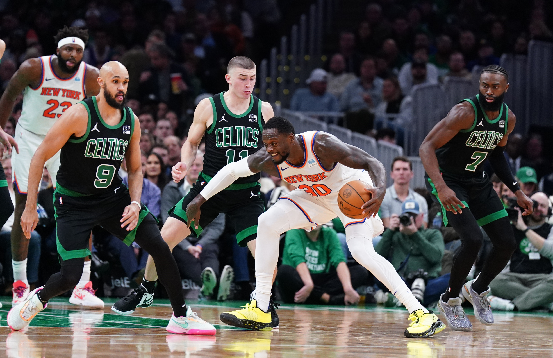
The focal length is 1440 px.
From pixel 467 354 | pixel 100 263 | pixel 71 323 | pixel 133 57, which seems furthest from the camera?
pixel 133 57

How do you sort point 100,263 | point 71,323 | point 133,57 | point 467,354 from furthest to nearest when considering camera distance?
1. point 133,57
2. point 100,263
3. point 71,323
4. point 467,354

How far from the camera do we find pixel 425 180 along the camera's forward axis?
1315 cm

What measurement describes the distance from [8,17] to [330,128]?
8.92 m

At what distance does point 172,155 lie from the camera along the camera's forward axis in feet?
65.8

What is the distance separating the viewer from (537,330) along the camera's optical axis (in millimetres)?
12320

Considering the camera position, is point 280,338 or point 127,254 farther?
point 127,254

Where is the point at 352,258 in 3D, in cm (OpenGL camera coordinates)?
(97, -100, -1823)

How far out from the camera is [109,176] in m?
10.4

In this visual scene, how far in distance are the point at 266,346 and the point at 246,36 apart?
69.7ft

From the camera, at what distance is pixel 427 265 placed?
17687mm

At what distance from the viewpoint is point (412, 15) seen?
29.7m

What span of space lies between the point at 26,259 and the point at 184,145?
2781 millimetres

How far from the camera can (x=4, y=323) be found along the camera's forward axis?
1093 cm

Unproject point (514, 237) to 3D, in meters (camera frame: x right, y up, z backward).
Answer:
(2.58, -0.63, -15.59)

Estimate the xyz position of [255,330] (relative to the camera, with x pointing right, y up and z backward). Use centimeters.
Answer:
(-16, -116, -1096)

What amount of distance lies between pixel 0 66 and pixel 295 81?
6408mm

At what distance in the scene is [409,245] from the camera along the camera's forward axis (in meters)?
17.6

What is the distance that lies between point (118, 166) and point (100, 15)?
65.4 ft

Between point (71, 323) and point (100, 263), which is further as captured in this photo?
point (100, 263)

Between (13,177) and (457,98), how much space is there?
9444 millimetres

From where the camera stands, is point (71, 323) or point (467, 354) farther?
point (71, 323)

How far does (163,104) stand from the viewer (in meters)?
23.5
